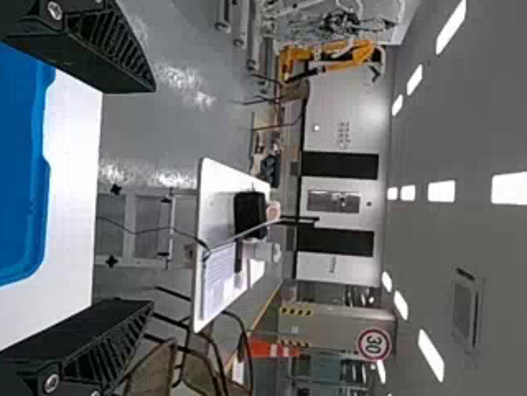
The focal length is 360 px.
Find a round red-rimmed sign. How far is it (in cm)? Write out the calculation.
Location: (374, 344)
Endpoints: (358, 344), (391, 344)
Size in pixels = 391 − 358 = 33 px
Physical size ≈ 44.5 cm
Distance = focal length × physical size ÷ size in pixels = 360 × 44.5 ÷ 33 = 485.5 cm
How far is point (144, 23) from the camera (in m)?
2.06
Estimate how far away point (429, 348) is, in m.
5.19
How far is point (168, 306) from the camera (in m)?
2.54
